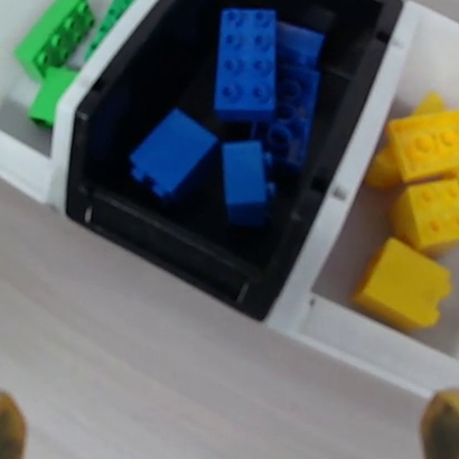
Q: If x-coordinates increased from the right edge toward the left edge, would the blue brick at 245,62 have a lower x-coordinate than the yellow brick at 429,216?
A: No
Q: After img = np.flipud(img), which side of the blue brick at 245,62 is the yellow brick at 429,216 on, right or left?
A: Right
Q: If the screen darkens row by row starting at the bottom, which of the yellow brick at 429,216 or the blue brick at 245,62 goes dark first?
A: The yellow brick
